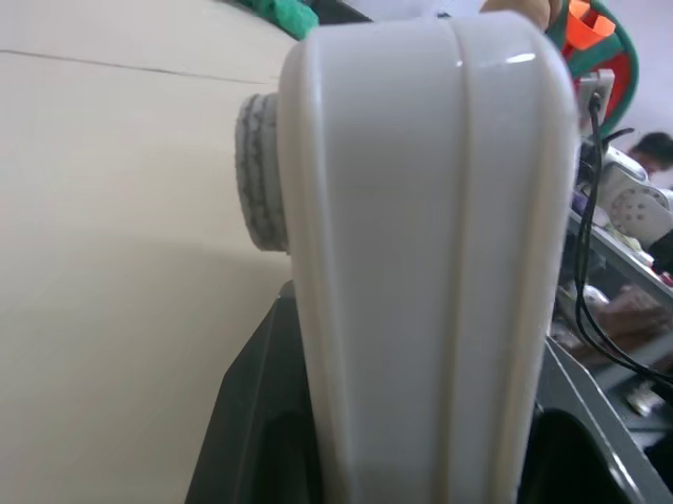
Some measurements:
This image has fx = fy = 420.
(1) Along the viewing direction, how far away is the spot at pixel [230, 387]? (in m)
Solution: 0.064 metres
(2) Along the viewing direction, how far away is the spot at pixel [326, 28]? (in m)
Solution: 0.061 metres
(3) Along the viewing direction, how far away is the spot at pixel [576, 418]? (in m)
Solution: 0.062 metres
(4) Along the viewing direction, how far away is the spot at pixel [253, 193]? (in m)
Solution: 0.063 metres
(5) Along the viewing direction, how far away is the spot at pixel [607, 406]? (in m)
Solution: 0.065 metres
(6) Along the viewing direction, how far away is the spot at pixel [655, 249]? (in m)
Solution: 0.360 metres
